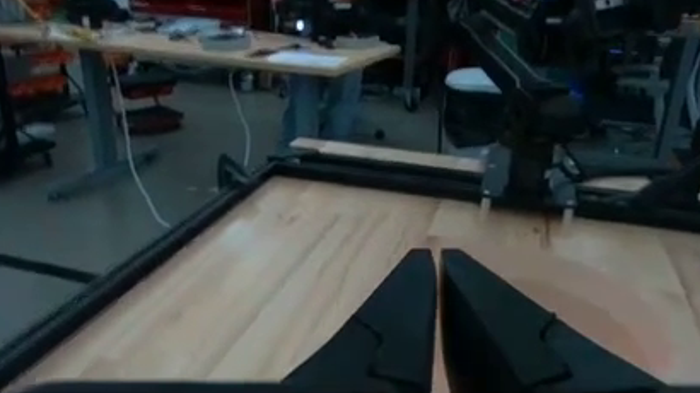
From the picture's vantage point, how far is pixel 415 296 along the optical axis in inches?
3.25

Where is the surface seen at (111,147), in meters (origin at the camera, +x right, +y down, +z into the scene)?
(-1.401, -0.289, 3.381)

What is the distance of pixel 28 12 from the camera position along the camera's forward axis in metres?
3.237

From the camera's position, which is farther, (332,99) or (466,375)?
(332,99)

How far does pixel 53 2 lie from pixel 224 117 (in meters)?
1.516

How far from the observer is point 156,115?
402.1 cm

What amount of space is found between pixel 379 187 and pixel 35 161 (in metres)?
3.514

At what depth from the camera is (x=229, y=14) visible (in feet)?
17.158

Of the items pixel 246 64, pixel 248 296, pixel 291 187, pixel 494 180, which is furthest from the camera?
pixel 246 64

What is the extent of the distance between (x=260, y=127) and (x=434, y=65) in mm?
1445

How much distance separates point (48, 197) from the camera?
314.3 cm

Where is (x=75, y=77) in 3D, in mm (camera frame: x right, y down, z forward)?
(-1976, -861, 4140)

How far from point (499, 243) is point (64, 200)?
9.922 ft

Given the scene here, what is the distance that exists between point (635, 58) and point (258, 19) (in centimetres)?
369.0

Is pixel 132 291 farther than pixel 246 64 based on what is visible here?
No

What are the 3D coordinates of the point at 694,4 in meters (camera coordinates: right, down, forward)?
(0.307, -0.171, 0.463)

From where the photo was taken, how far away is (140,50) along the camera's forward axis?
2460 millimetres

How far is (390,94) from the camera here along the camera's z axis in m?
4.729

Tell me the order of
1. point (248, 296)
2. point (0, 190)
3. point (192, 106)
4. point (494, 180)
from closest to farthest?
1. point (248, 296)
2. point (494, 180)
3. point (0, 190)
4. point (192, 106)

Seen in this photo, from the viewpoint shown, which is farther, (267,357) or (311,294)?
(311,294)

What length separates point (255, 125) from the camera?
428.8 centimetres

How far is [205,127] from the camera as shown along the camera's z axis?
4364mm

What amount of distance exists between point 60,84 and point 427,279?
14.242ft
